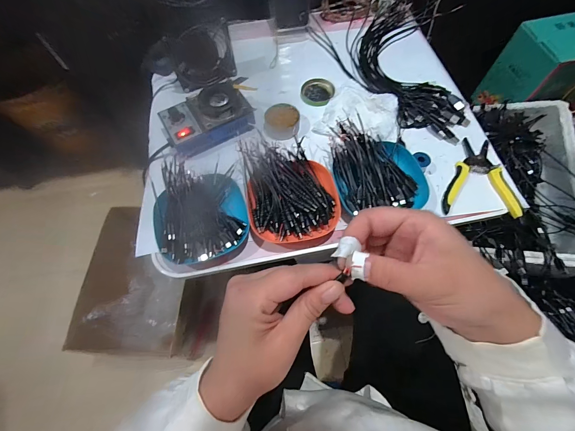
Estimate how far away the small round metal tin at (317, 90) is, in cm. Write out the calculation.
Opposite edges: (300, 92), (335, 92)
True span ≈ 7.0 cm
Apparent span = 335 - 300 = 35 px
Focal length ≈ 280 px
Depth = focal length * true span / apparent span = 280 * 7.0 / 35 = 56.0 cm
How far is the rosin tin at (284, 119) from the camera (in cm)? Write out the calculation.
Opposite edges: (281, 103), (281, 140)
True span ≈ 6.8 cm
Apparent span = 140 - 103 = 37 px
Depth = focal length * true span / apparent span = 280 * 6.8 / 37 = 51.5 cm
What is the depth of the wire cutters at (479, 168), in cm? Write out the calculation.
Opposite edges: (441, 208), (523, 208)
True span ≈ 13.6 cm
Apparent span = 523 - 441 = 82 px
Depth = focal length * true span / apparent span = 280 * 13.6 / 82 = 46.4 cm
